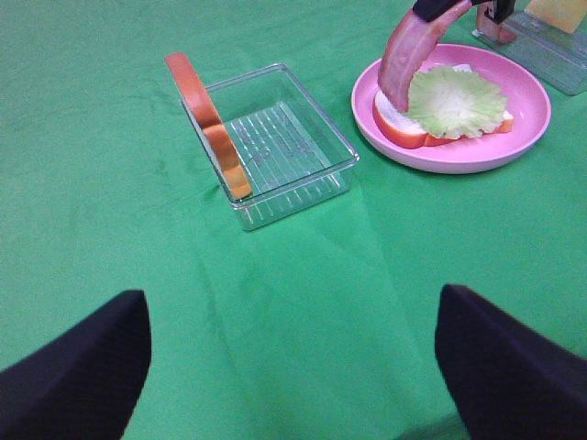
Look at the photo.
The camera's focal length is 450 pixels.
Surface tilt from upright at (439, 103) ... 68°
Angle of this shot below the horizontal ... 52°
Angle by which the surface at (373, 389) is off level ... 0°
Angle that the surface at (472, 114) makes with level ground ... 5°
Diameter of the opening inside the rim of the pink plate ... 7.9 inches
